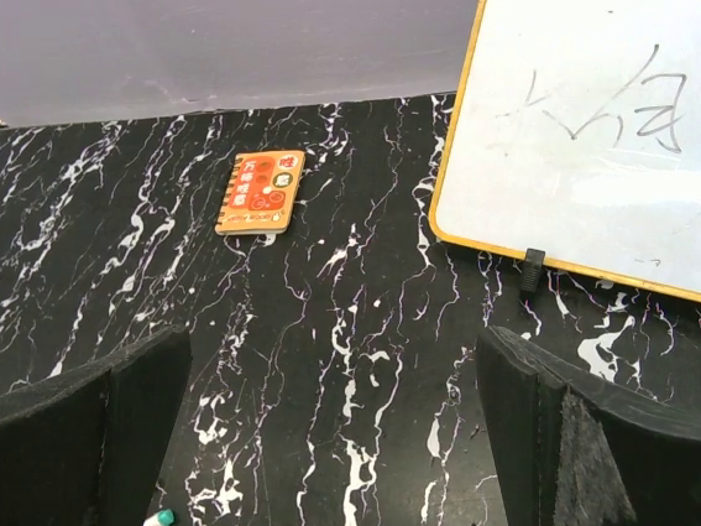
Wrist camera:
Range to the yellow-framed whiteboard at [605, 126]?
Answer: ~34.1 centimeters
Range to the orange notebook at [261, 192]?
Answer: ~50.7 centimeters
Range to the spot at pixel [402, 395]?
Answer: ~36.3 centimeters
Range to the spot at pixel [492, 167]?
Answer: ~37.7 centimeters
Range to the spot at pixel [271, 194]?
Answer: ~50.1 centimeters
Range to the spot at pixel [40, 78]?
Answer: ~67.8 centimeters
